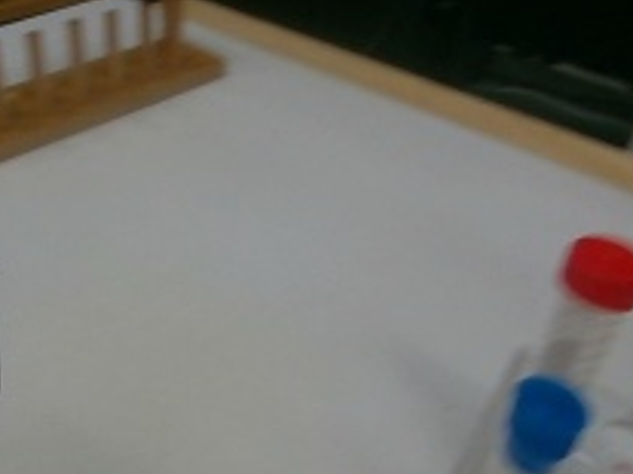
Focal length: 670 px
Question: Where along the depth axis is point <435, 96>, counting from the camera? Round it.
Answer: about 60 centimetres

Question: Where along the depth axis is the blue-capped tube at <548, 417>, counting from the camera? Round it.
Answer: about 15 centimetres

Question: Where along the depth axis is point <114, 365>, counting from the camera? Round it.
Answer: about 29 centimetres

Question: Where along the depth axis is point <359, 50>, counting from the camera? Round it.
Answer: about 173 centimetres

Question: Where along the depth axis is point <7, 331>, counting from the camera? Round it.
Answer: about 30 centimetres

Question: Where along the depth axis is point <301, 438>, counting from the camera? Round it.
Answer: about 27 centimetres

